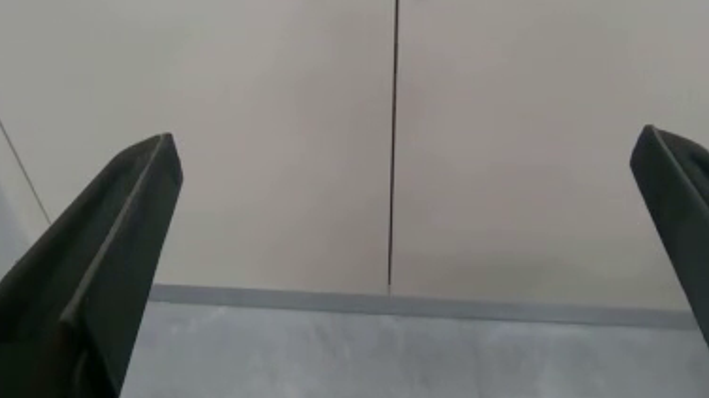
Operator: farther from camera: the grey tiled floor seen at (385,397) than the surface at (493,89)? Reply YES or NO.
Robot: YES
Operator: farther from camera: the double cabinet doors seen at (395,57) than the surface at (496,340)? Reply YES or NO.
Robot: NO
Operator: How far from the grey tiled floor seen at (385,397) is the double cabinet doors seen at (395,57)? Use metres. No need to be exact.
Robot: 0.44 m
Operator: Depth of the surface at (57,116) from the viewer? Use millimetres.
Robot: 584 mm
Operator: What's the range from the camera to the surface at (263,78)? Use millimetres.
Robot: 537 mm
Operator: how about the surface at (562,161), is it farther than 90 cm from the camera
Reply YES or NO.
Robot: NO
